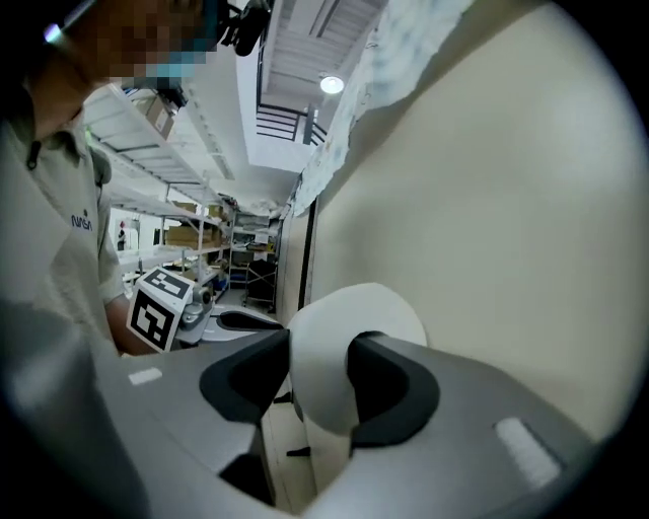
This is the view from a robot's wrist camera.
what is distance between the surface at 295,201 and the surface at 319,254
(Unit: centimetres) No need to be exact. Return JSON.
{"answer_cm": 79}
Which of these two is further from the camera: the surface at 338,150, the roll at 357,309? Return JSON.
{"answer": "surface at 338,150"}
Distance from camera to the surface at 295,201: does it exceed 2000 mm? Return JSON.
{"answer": false}
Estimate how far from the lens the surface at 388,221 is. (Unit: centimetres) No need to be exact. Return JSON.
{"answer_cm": 19}
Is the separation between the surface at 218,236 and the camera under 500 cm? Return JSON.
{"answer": true}
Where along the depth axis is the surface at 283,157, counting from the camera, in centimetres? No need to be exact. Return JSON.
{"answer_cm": 234}
